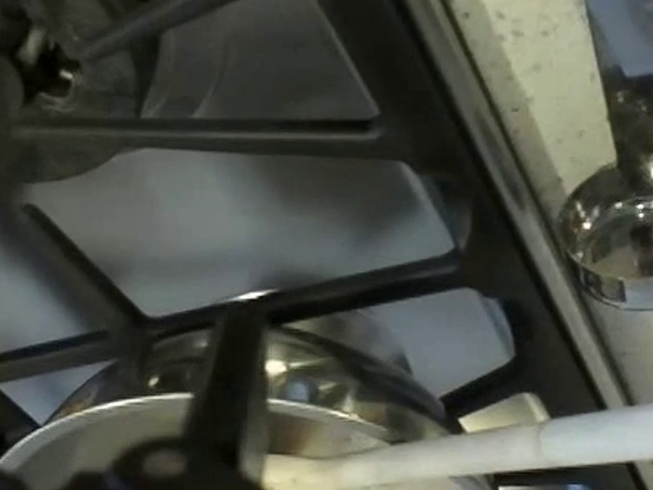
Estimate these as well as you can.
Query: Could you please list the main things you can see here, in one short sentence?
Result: I can see a stove with grates, a metal pot, a pale stick-like handle, a speckled countertop and a shiny, reflective object at the right.
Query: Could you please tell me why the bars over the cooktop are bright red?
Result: They're actually black, not red.
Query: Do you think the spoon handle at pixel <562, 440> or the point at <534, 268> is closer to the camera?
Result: the spoon handle at pixel <562, 440>
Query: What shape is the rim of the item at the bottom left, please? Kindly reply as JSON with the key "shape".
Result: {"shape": "round"}
